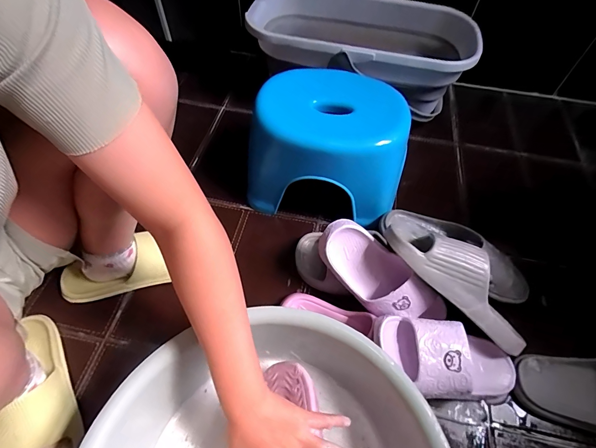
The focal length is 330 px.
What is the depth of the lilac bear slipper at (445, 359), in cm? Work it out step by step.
Edges: (382, 349), (512, 362)
Actual span across the view ≈ 18.4 cm
Span in pixels = √((512 - 382)² + (362 - 349)²) = 131 px
Distance = focal length · actual span / span in pixels = 330 · 18.4 / 131 = 46.4 cm
